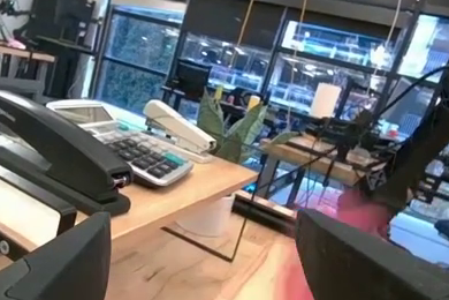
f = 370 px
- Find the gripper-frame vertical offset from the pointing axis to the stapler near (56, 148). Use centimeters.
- Down: 3.3 centimetres
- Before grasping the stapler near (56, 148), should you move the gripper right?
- Nope
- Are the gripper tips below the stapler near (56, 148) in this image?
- Yep
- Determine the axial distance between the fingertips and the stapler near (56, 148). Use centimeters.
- Approximately 17.6 centimetres
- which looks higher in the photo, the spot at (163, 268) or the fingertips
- The fingertips
